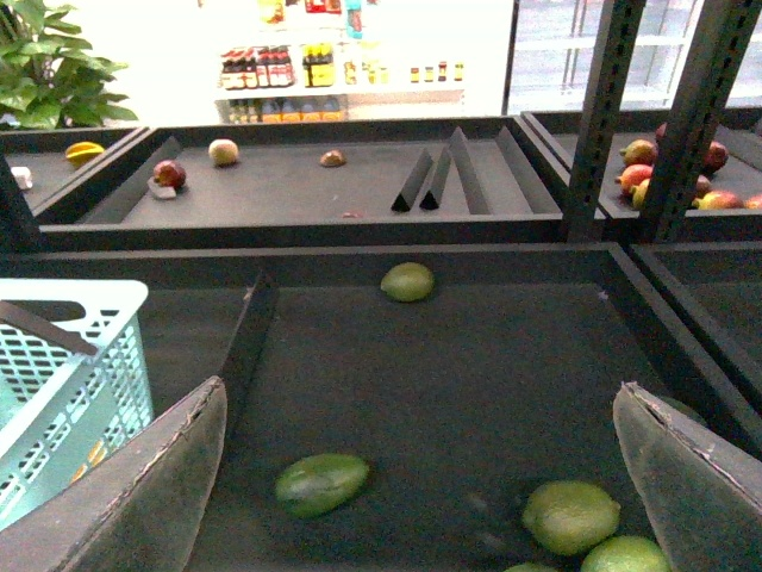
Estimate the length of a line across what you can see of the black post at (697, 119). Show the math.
Physical span ≈ 7.0 cm
Edges: (671, 110), (715, 126)
Span in pixels = √((715 - 671)² + (126 - 110)²) = 47 px
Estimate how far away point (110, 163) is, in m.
1.279
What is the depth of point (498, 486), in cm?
53.1
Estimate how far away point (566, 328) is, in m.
0.764
